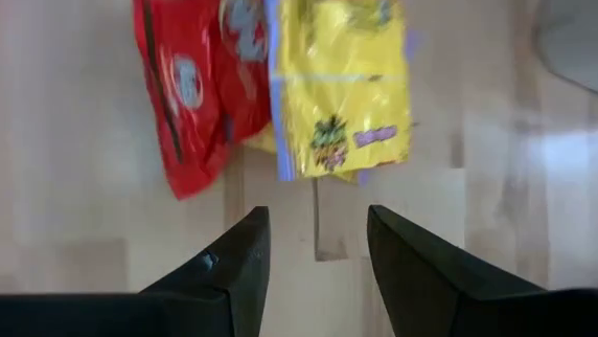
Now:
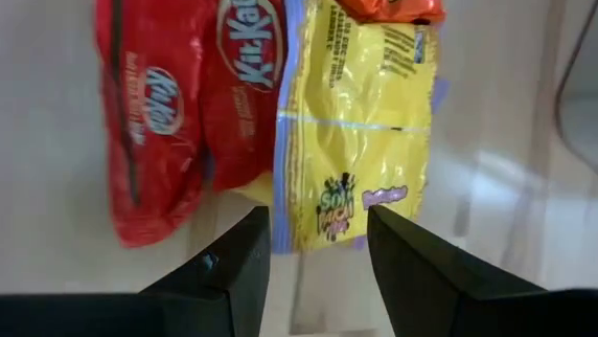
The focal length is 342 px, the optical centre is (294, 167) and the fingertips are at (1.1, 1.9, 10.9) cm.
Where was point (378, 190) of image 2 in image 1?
[368, 130]
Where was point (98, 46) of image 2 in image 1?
[140, 51]
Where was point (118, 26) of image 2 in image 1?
[152, 36]
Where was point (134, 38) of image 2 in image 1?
[163, 41]
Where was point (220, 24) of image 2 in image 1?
[221, 19]
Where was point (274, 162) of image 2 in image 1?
[272, 113]
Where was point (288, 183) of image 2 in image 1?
[285, 126]
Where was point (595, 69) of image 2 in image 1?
out of view
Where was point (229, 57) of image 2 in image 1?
[231, 41]
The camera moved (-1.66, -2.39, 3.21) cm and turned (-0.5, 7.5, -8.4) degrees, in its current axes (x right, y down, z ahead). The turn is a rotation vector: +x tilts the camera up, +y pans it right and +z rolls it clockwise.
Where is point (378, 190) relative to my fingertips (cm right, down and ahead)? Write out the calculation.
Same point in image 1: (368, 130)
Lens distortion: small
Without the rotation = (368, 130) rotated by (0.5, -7.5, 8.4) degrees = (327, 136)
Disparity in y = 136 - 190 = -54 px
Pixels from centre = 136 - 167 = -31 px
Depth = (focal length * move down - pixels from centre * move ahead) / disparity = (342 * (-2.39) - (-31) * 3.21) / (-54) = (-817.38 - (-99.51)) / (-54) = -717.87 / (-54) = 13.3 cm
Right of the camera = (x - centre x) * depth / focal length = (378 - 294) * 13.3 / 342 = 3.3 cm
Down from the camera = (y - centre y) * depth / focal length = (190 - 167) * 13.3 / 342 = 0.9 cm
Offset = (right, down, depth) - fingertips = (3.3, 0.9, 13.3) - (1.1, 1.9, 10.9) = (2.2, -1.0, 2.4) cm
Would closing now pinch that exact spot? no
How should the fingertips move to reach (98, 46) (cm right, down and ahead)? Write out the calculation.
Same point in image 1: (140, 51)
Lens distortion: small
Without the rotation = (140, 51) rotated by (0.5, -7.5, 8.4) degrees = (103, 13)
Disparity in y = 13 - 46 = -33 px
Pixels from centre = 13 - 167 = -154 px
Depth = (focal length * move down - pixels from centre * move ahead) / disparity = (342 * (-2.39) - (-154) * 3.21) / (-33) = (-817.38 - (-494.34)) / (-33) = -323.04 / (-33) = 9.8 cm
Right of the camera = (x - centre x) * depth / focal length = (98 - 294) * 9.8 / 342 = -5.6 cm
Down from the camera = (y - centre y) * depth / focal length = (46 - 167) * 9.8 / 342 = -3.5 cm
Offset = (right, down, depth) - fingertips = (-5.6, -3.5, 9.8) - (1.1, 1.9, 10.9) = (-6.7, -5.4, -1.1) cm
Would closing now pinch that exact spot? no
